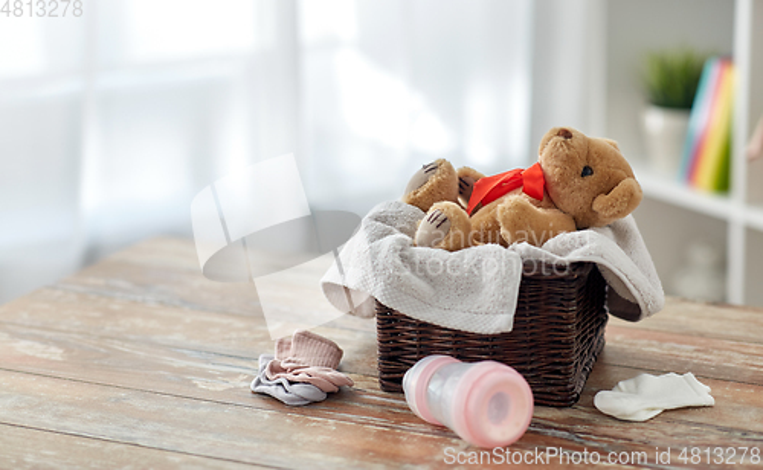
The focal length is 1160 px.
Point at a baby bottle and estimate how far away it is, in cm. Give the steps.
Position in the image: (470, 399)
Opposite edges: (403, 377), (531, 417)
Apparent span = √((531 − 403)² + (417 − 377)²) = 134 px
Physical span ≈ 11.5 cm
Distance = focal length × physical span / apparent span = 1160 × 11.5 / 134 = 99.6 cm
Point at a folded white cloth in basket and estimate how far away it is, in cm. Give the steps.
Position in the image: (479, 272)
Opposite edges: (327, 272), (656, 275)
Apparent span = √((656 − 327)² + (275 − 272)²) = 329 px
Physical span ≈ 29.9 cm
Distance = focal length × physical span / apparent span = 1160 × 29.9 / 329 = 105.4 cm
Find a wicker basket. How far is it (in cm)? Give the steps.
Position in the image: (527, 348)
Opposite edges: (380, 354), (606, 321)
Apparent span = √((606 − 380)² + (354 − 321)²) = 228 px
Physical span ≈ 20.9 cm
Distance = focal length × physical span / apparent span = 1160 × 20.9 / 228 = 106.3 cm
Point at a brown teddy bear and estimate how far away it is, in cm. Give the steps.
Position in the image: (525, 194)
Opposite edges: (403, 200), (632, 176)
Apparent span = √((632 − 403)² + (200 − 176)²) = 230 px
Physical span ≈ 21.6 cm
Distance = focal length × physical span / apparent span = 1160 × 21.6 / 230 = 108.9 cm
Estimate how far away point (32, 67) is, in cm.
150.2
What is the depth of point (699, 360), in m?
1.19
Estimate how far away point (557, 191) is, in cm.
109.0
